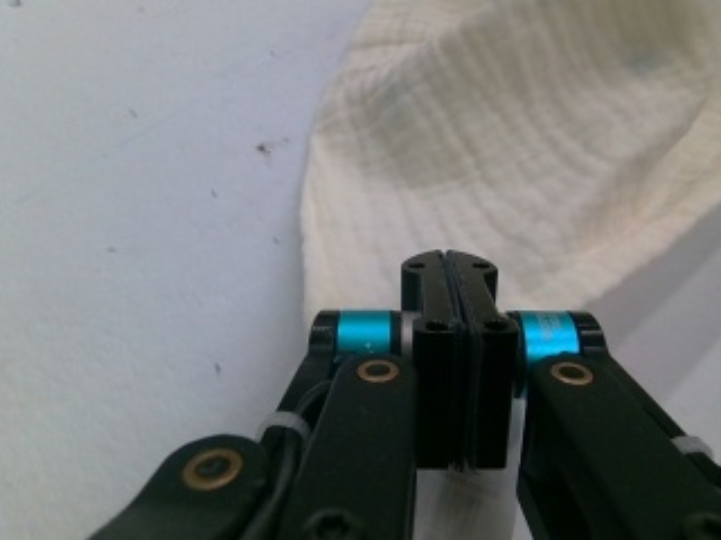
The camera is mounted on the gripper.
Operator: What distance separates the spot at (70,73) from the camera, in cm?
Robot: 21.7 cm
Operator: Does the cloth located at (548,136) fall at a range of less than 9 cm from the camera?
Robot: No
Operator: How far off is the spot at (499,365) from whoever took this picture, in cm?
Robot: 7.8 cm
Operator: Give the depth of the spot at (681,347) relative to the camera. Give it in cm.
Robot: 15.0 cm
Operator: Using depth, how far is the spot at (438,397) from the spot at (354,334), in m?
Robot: 0.018 m
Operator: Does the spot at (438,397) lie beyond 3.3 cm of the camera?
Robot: Yes
